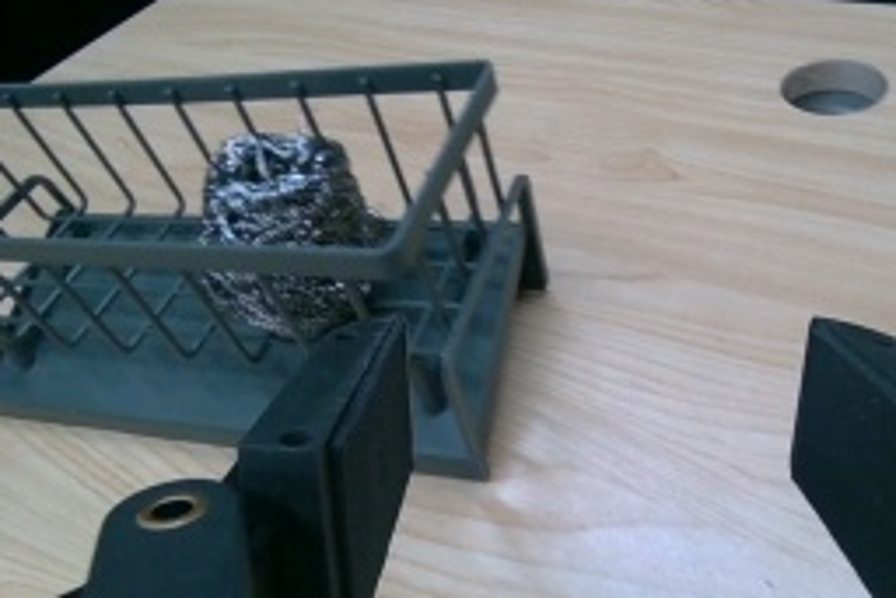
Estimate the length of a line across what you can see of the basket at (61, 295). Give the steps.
True size ≈ 13.3 cm
Opposite edges: (173, 78), (173, 435)
Size in pixels = 435 − 78 = 357 px
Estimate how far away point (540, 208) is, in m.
0.353
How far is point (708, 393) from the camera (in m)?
0.268
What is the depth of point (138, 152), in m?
0.460
